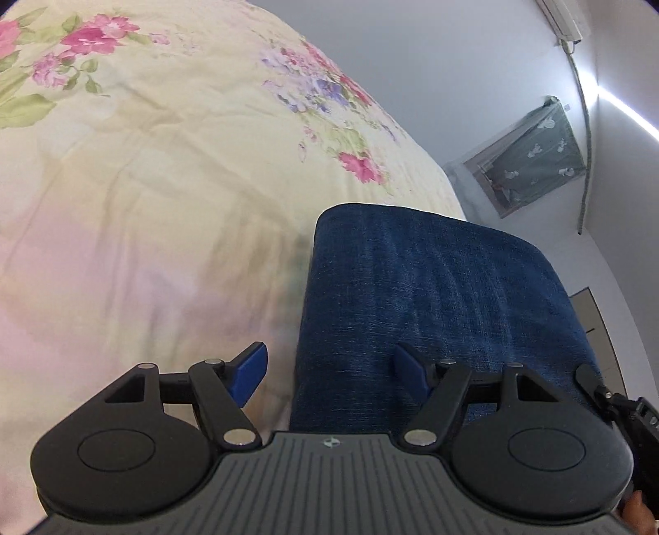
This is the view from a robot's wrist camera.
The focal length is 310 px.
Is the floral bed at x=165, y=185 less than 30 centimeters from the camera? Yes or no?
yes

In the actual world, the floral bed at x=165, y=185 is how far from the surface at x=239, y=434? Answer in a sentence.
The actual distance between the floral bed at x=165, y=185 and the surface at x=239, y=434 is close to 210 millimeters.

